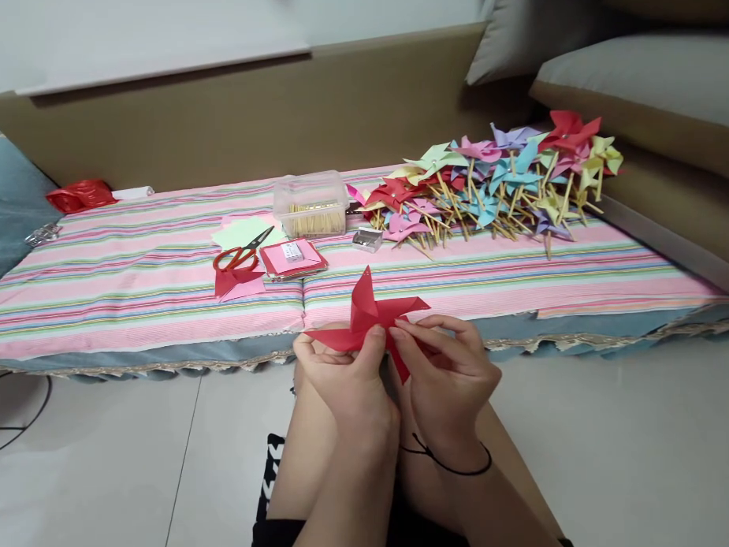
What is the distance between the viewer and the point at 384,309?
0.743 feet

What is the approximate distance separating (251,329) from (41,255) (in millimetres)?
712

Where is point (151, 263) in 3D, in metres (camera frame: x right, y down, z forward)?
(-0.509, -0.032, 0.518)

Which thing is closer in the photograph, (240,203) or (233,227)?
(233,227)

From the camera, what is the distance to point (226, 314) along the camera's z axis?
16.82 inches

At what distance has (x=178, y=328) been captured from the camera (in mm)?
421

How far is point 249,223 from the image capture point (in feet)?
2.01

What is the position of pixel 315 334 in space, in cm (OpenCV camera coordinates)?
(-4.5, 7.4, 22.5)

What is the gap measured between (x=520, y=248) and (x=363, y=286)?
505 millimetres

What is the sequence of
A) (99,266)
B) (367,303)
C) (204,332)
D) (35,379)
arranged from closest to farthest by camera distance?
(367,303), (204,332), (99,266), (35,379)

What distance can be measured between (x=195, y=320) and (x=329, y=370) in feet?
1.17

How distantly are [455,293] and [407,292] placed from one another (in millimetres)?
84

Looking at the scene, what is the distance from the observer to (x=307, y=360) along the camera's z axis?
220mm

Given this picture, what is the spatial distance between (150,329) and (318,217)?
0.50 metres

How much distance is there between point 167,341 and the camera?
1.411 ft

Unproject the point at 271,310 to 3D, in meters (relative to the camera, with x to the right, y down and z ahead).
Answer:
(-0.171, 0.092, 0.442)

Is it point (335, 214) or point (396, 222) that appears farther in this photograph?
point (335, 214)

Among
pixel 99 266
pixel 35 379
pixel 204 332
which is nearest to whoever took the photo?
pixel 204 332

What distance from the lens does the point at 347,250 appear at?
0.56 meters

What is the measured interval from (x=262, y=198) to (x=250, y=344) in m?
0.53

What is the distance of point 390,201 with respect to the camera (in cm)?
56.7

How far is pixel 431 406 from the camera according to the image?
0.655 ft

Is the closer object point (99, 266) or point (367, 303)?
point (367, 303)
